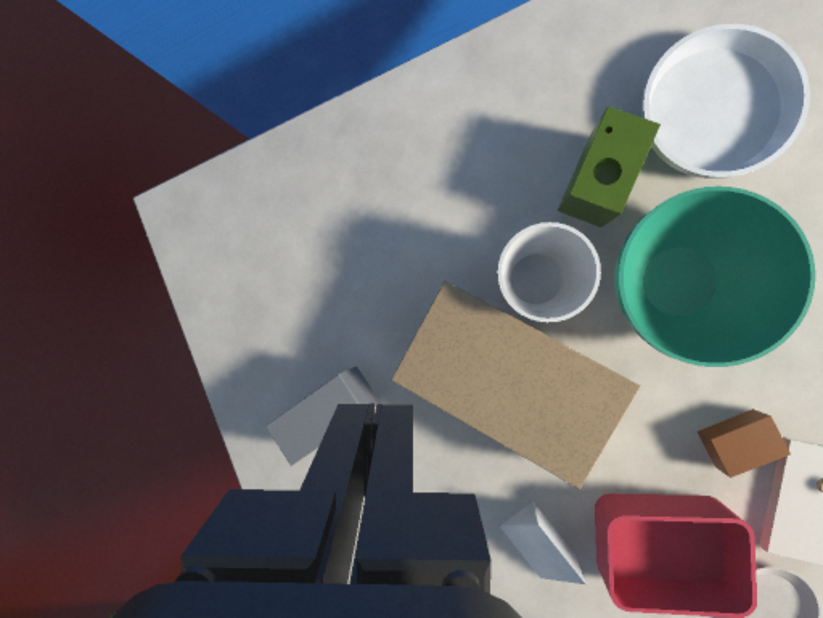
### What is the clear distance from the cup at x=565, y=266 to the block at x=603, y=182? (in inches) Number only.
1.3

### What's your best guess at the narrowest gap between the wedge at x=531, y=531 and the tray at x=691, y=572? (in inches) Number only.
0.8

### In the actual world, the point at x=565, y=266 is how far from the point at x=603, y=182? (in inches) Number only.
3.1

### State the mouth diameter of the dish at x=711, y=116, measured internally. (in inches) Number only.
4.8

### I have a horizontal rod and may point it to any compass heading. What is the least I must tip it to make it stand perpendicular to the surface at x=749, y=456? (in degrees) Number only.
90

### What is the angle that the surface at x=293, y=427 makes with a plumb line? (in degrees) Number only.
90

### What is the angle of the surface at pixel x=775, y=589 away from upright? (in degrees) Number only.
90

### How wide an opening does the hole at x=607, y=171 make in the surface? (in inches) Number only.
0.9

